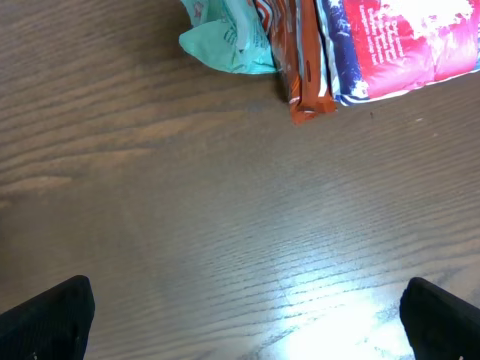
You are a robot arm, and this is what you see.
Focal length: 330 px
Prompt: Is the teal packet near (225, 41) leftwards compared to the claw? Answer yes or no.
Response: yes

Prompt: Tell me whether the jaws would still fall short of the teal packet near (225, 41) once pushed 80 mm along their axis. Answer yes or no.
Response: yes

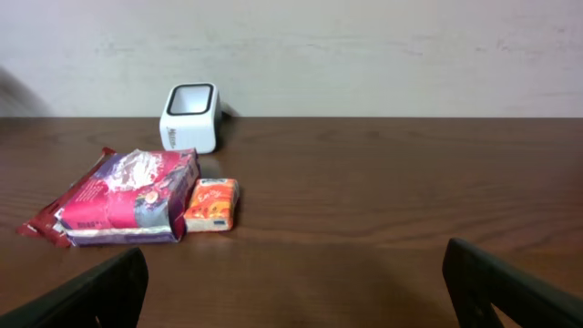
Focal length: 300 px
Prompt: Is the orange bar wrapper near (215, 195) leftwards compared to the claw? Answer yes or no.
Response: yes

Prompt: Tell me whether the jaws would still fall short of the orange bar wrapper near (215, 195) once pushed 110 mm along their axis. Answer yes or no.
Response: yes

